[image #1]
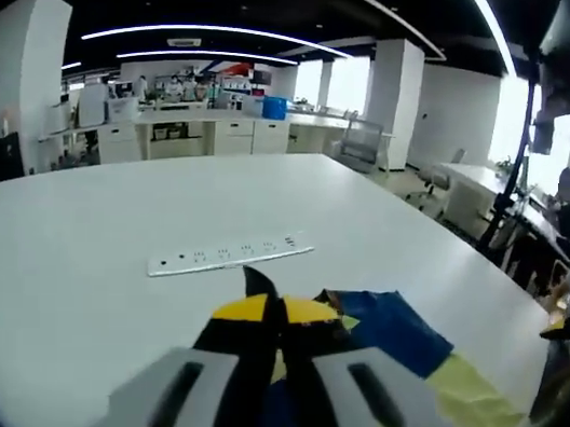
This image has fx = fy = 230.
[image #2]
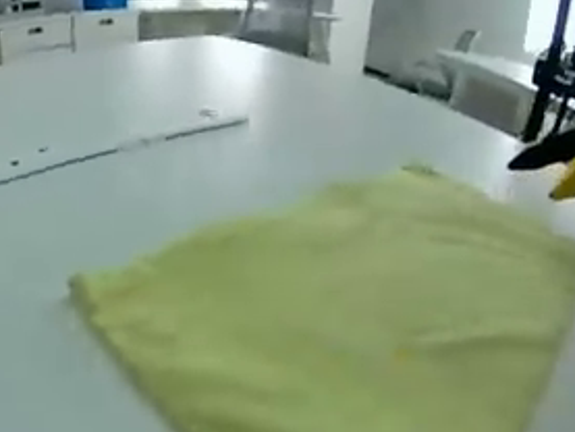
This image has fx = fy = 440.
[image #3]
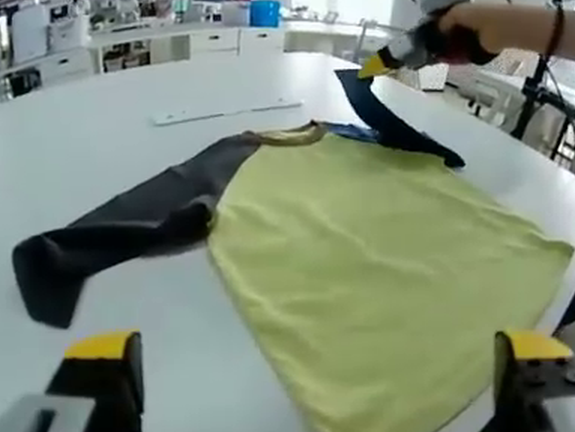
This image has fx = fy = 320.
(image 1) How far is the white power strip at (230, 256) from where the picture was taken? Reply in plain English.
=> That's 38 centimeters.
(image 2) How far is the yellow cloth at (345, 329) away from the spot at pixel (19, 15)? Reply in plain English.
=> 276 centimeters or so.
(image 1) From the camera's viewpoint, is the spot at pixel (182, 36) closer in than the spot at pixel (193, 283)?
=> no
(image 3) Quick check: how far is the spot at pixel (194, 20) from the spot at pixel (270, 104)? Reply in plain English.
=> roughly 514 centimeters
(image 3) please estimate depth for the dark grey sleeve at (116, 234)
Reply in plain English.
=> Roughly 26 centimeters.
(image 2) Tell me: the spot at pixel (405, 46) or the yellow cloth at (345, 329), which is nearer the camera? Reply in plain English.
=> It looks like the yellow cloth at (345, 329) is nearer.
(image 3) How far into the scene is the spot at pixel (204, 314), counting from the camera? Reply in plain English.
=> I'd say 23 centimeters.
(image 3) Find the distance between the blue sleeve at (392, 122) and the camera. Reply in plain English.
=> 44 centimeters.
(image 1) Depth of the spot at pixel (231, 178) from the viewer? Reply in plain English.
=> Approximately 68 centimeters.
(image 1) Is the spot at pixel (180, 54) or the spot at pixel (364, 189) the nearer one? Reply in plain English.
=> The spot at pixel (364, 189) is the nearer one.
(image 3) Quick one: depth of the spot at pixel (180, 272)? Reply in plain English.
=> Roughly 26 centimeters.
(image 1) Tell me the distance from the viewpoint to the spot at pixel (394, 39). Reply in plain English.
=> Its depth is about 301 centimeters.
